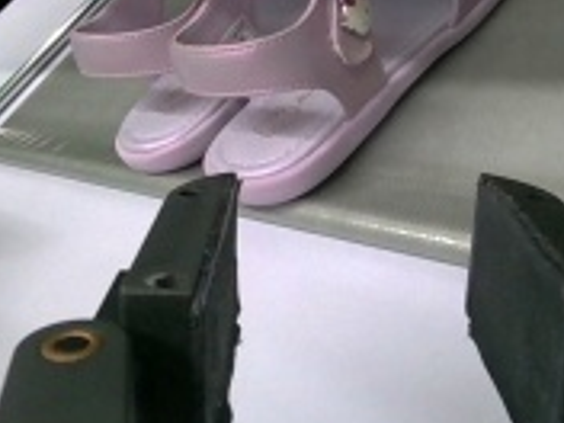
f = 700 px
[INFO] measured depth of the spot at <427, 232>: 0.201 m
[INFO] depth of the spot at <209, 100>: 0.283 m
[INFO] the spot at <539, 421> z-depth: 0.080 m
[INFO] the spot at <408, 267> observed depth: 0.206 m
